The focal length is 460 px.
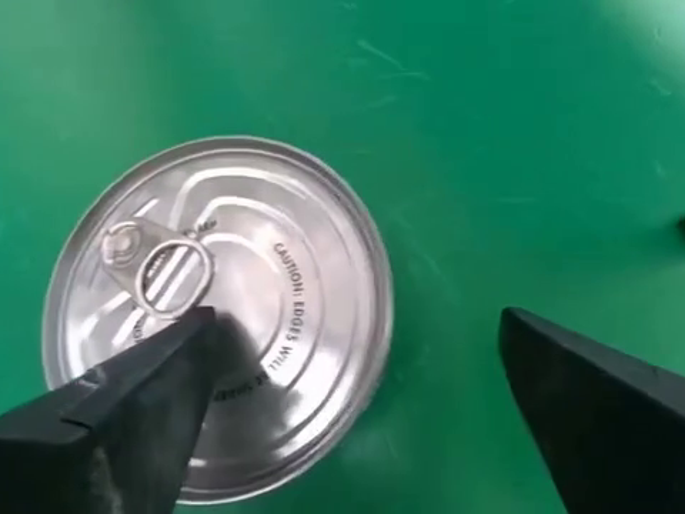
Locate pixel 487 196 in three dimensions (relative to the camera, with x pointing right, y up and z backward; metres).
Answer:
(0.041, 0.017, -0.135)

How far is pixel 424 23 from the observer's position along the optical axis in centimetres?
15.3

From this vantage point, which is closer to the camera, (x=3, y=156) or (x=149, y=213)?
(x=149, y=213)

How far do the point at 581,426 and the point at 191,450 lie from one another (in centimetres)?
7.1

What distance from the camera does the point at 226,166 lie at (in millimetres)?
115

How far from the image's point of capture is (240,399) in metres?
0.104

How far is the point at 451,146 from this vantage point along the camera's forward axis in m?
0.141

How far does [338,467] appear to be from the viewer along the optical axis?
12.1 cm

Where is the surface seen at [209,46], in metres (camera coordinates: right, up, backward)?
(-0.048, 0.076, -0.164)

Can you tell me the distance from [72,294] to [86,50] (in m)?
0.110

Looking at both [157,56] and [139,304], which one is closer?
[139,304]

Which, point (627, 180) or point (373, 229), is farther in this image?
point (627, 180)

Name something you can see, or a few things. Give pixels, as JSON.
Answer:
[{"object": "silver-topped tin", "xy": [217, 314]}]

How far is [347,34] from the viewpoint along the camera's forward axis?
15.7 cm

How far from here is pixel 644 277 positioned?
4.85 inches

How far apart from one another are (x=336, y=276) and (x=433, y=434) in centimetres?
5.0

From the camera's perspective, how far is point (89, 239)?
117mm

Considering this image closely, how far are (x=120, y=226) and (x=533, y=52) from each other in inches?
5.16
